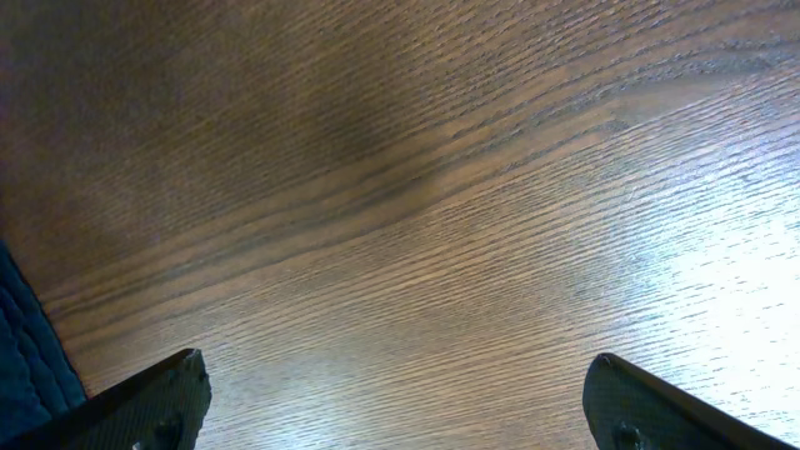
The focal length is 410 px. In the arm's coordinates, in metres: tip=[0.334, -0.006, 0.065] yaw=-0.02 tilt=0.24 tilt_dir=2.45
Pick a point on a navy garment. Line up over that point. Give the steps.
Navy garment: pixel (23, 344)
Going straight down, the gripper lands at: (433, 255)
Offset right in the image ≈ -0.231 m
Offset up in the image ≈ -0.071 m
Image right, in the arm's axes = (cos(yaw), sin(yaw)) = (cos(-0.02), sin(-0.02)) = (1.000, -0.020)
Image up, in the arm's axes = (-sin(yaw), cos(yaw)) = (0.020, 1.000)
Move = offset right × image right + offset up × image up = -0.231 × (1.000, -0.020) + (-0.071) × (0.020, 1.000) = (-0.232, -0.066) m
New position = tip + move = (0.334, -0.006) + (-0.232, -0.066) = (0.102, -0.072) m
Distance to move = √((-0.232)² + (-0.066)²) = 0.241 m
Lined up to begin with (within 0.02 m)? 0.241 ≥ 0.02, so no
